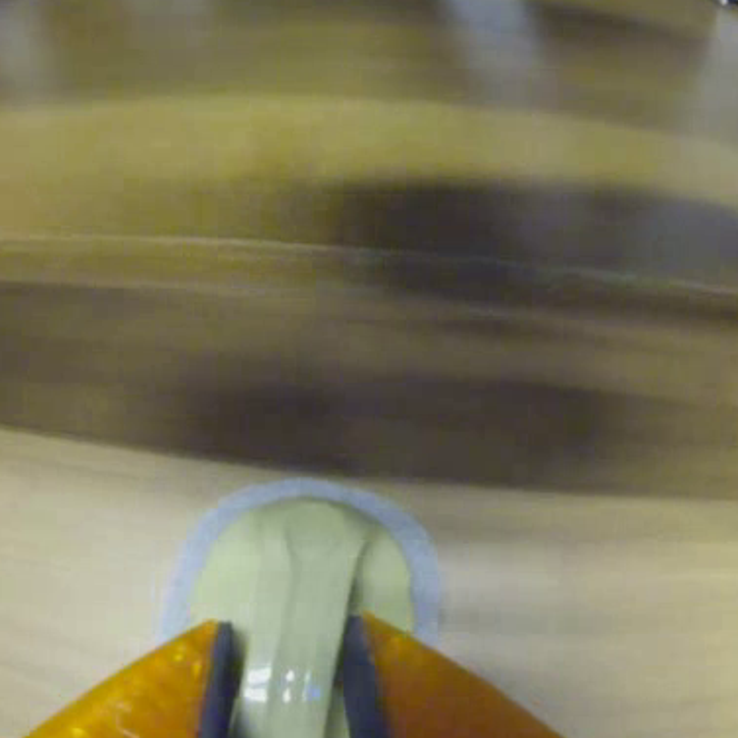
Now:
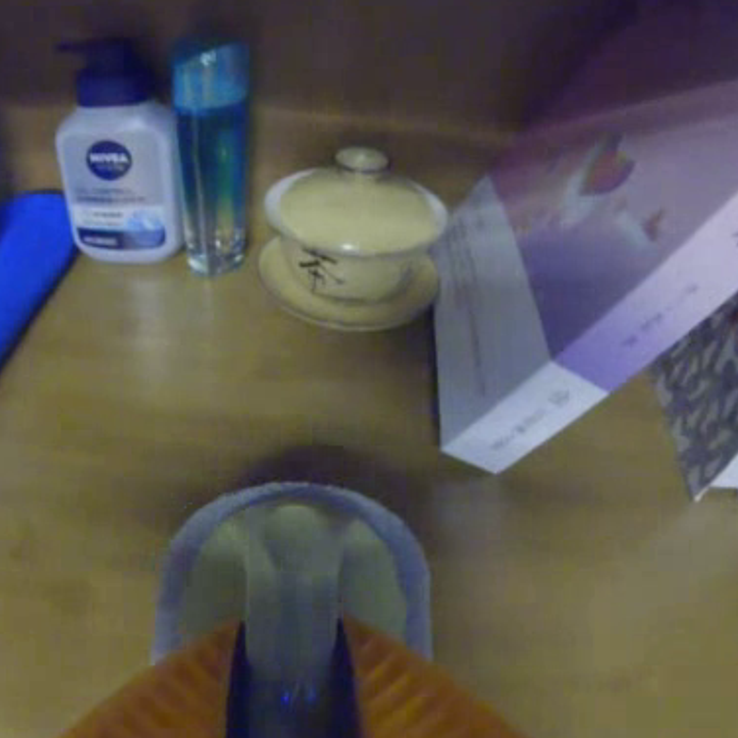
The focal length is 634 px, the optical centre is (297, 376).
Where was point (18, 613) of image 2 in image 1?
[1, 45]
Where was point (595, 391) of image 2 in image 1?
out of view
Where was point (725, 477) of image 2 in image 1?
out of view
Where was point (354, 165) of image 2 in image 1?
out of view
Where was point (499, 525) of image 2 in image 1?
out of view
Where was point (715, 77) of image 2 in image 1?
out of view
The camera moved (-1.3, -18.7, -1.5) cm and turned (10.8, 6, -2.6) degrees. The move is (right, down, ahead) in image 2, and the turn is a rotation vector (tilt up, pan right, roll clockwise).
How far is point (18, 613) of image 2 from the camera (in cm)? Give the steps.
In image 1: (1, 45)
Lens distortion: too large to triangulate
Depth ≈ 18.4 cm
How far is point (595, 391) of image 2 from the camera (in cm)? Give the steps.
In image 1: out of view, so can't triangulate
Depth ≈ 19.5 cm
